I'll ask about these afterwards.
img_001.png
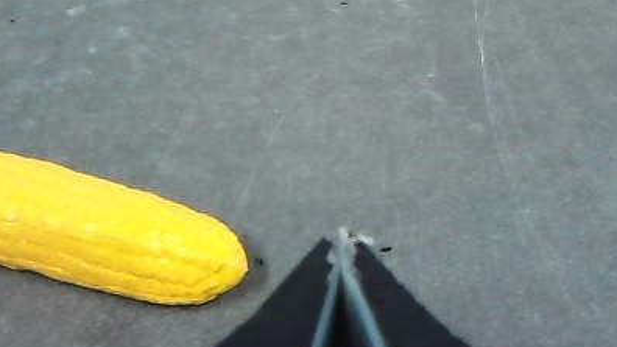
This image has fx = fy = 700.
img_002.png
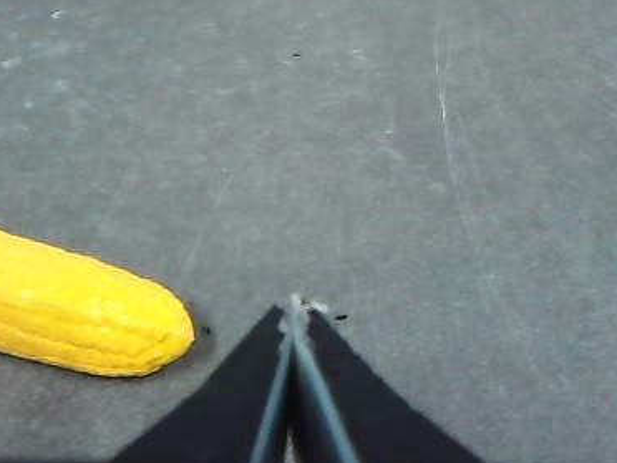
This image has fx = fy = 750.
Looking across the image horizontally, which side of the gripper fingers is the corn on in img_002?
Left.

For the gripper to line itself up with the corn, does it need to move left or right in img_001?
Left.

